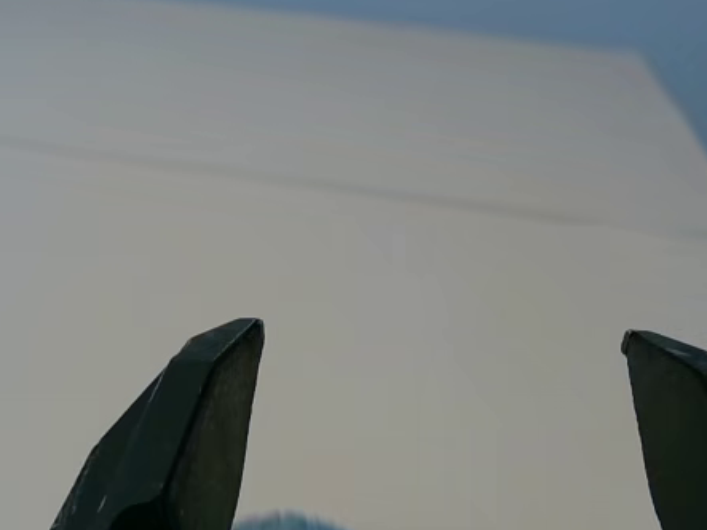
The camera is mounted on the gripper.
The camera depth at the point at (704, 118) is 33 inches.
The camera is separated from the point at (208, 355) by 4 inches.
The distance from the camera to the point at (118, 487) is 3 inches.
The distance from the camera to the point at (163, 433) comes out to 3 inches.
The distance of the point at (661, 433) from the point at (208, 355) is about 3 inches.
